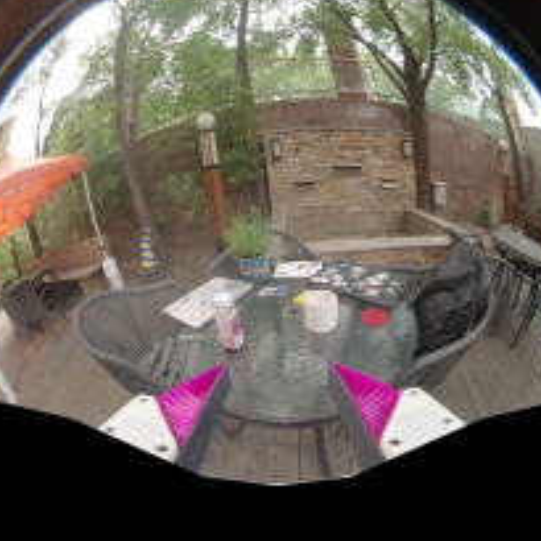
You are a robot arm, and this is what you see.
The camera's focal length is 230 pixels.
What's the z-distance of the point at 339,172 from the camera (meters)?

It's about 3.17 metres away.

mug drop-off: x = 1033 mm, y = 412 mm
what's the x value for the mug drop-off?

1033 mm

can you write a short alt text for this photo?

a gripper with pink fingers reaches toward a round glass patio table holding a mug, a bottle and a potted plant.

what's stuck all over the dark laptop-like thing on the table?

lots of colorful stickers

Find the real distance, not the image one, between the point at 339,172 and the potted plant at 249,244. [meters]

Around 2.84 metres, point to point.

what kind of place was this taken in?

an outdoor patio with wooden decking

